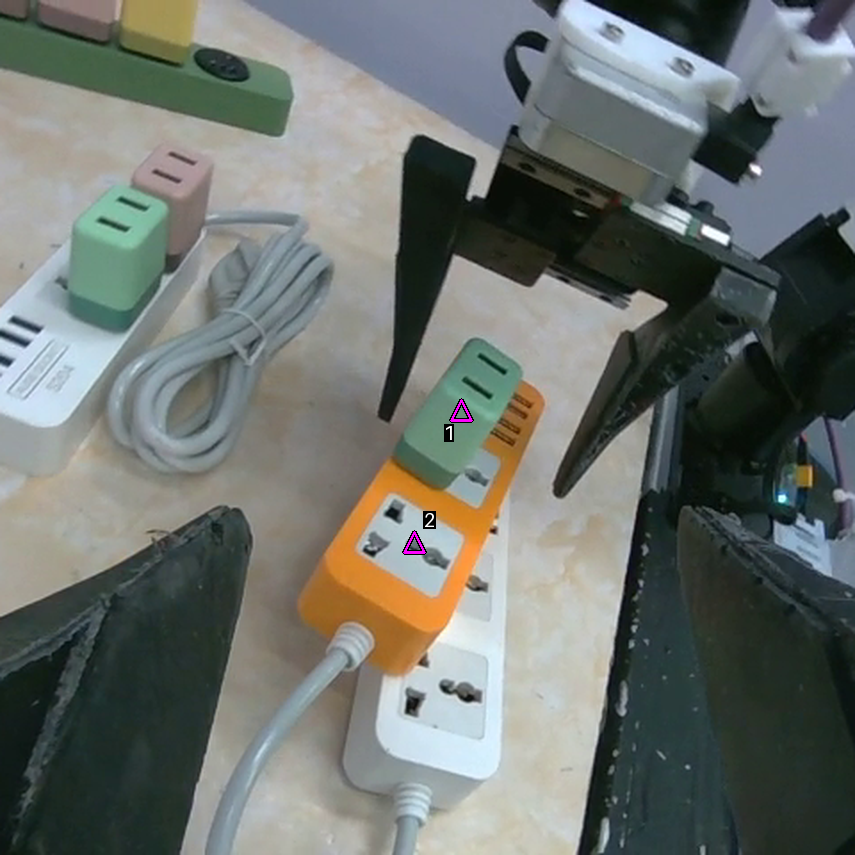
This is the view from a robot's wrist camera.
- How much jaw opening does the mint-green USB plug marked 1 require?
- 1.0 in
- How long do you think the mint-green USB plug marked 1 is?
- 2.3 in
